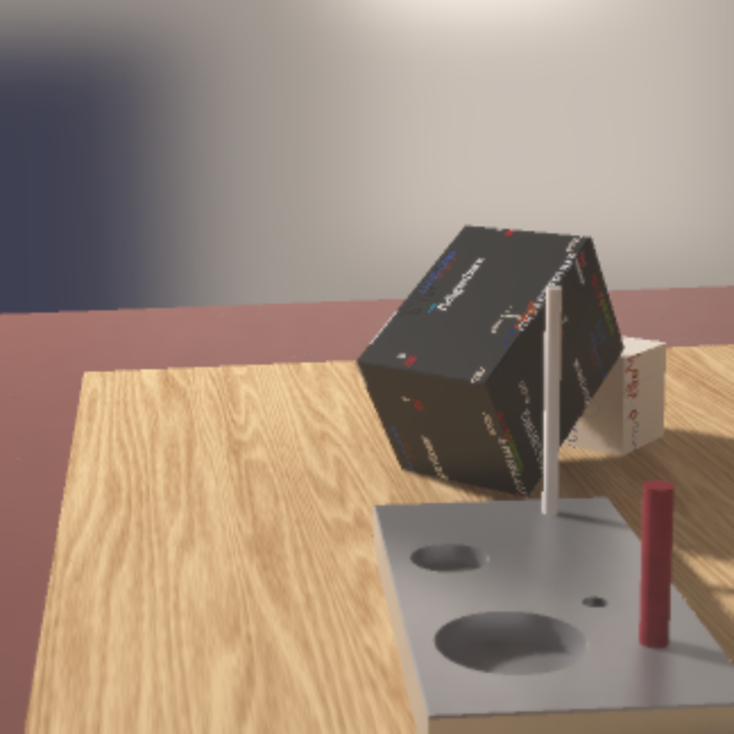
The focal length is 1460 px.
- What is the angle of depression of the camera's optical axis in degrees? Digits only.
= 13
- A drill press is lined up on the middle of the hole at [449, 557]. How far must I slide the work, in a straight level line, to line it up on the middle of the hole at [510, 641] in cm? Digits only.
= 5
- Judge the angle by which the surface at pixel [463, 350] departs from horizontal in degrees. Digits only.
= 31
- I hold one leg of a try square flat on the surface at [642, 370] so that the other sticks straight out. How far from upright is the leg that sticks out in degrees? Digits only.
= 90
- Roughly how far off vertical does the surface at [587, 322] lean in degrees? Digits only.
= 0
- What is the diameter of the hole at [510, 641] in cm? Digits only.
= 3
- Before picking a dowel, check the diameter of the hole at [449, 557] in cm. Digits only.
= 2
